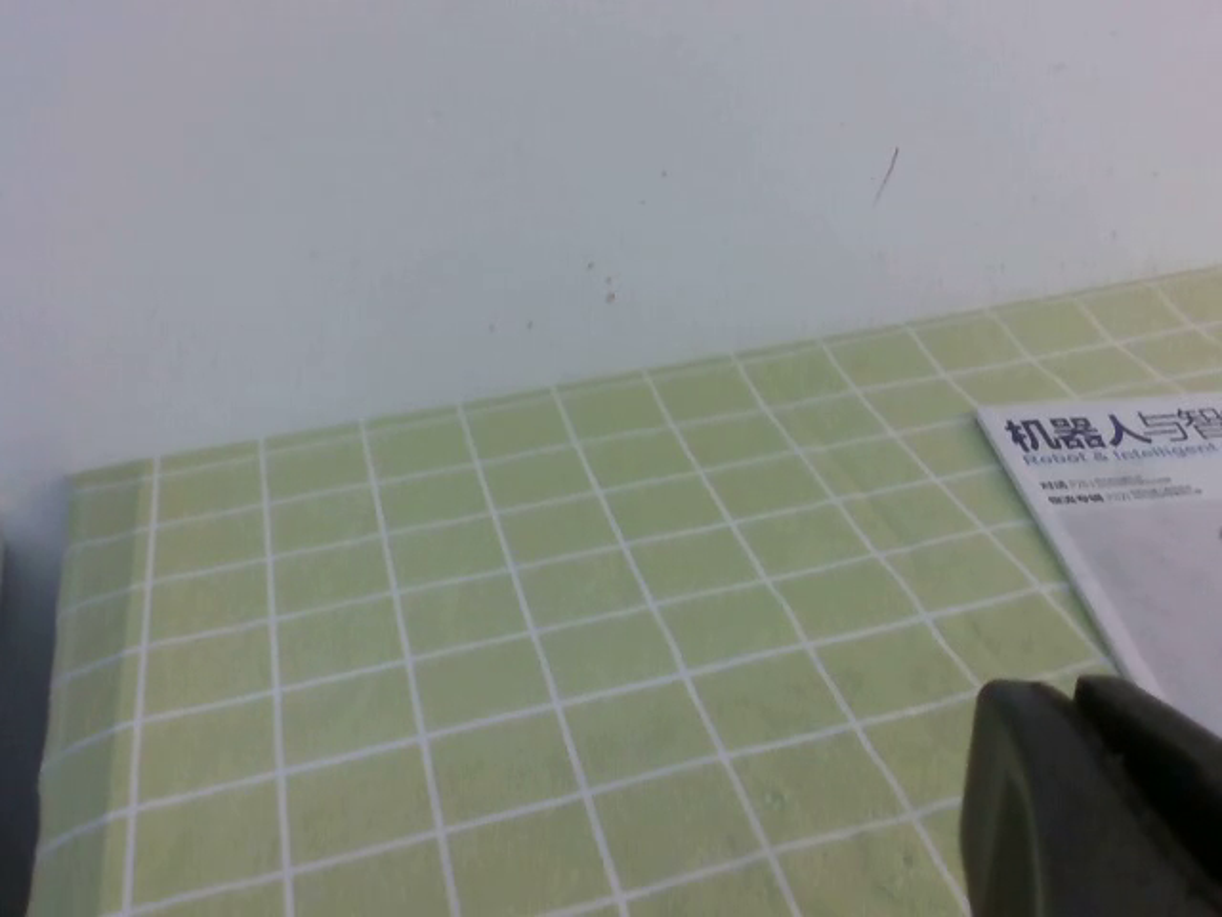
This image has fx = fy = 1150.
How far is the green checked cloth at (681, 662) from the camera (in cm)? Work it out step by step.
Real size ~ 42.2 cm
Opposite edges: (42, 775), (1070, 594)
Size in pixels = sqrt((1070 - 42)**2 + (775 - 594)**2) = 1044 px
Distance from the camera = focal length * real size / size in pixels = 1150 * 42.2 / 1044 = 46.5 cm
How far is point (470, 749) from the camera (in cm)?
43.8
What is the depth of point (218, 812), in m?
0.42
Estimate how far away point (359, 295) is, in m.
0.59
